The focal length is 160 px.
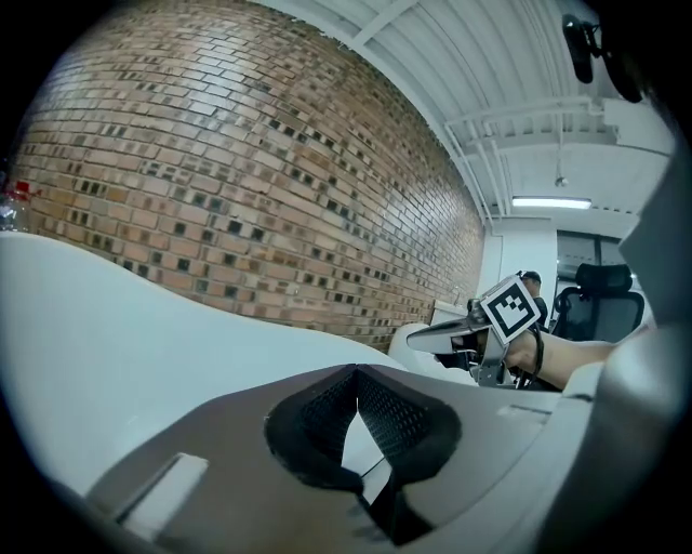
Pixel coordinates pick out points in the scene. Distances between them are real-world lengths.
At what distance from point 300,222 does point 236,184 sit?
0.293m

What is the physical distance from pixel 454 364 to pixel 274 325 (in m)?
0.615

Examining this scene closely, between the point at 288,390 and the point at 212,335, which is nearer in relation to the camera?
the point at 288,390

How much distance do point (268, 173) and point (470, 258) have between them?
8.784 ft

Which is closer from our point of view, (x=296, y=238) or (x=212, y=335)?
(x=212, y=335)

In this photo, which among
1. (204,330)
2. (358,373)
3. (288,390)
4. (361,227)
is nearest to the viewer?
(288,390)

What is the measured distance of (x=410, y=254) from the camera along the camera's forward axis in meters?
1.144

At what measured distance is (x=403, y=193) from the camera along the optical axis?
1.024 m

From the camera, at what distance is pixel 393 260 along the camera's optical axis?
3.402 ft

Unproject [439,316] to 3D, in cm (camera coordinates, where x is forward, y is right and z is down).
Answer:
(143.4, 87.3, 37.3)

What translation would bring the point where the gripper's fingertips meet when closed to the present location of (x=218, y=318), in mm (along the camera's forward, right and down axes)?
(372, -466, 92)

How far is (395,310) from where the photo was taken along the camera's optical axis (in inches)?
44.18

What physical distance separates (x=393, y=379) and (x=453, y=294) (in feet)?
7.004

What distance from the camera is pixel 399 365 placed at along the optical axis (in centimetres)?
59.0

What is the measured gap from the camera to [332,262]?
0.779 meters

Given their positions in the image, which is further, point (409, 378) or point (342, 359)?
point (342, 359)

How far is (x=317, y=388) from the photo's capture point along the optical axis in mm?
71

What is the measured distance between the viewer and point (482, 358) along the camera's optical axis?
0.576 feet

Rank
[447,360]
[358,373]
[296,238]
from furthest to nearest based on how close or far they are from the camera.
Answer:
1. [296,238]
2. [447,360]
3. [358,373]

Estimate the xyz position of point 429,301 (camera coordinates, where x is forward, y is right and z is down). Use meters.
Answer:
(1.421, 0.754, 0.219)

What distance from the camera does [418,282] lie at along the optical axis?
1260 mm

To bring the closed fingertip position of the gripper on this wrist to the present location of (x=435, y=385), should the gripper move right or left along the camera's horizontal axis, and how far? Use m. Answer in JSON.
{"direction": "right", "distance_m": 0.036}

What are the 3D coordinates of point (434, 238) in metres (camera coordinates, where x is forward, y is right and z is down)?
(1.340, 0.761, -0.349)

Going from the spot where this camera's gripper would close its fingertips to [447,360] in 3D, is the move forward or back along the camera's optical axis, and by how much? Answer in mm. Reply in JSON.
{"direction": "forward", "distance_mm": 125}

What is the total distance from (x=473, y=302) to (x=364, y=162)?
2.941ft

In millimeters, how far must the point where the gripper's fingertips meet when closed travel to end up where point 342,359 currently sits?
697

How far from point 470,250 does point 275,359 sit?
270.8 cm
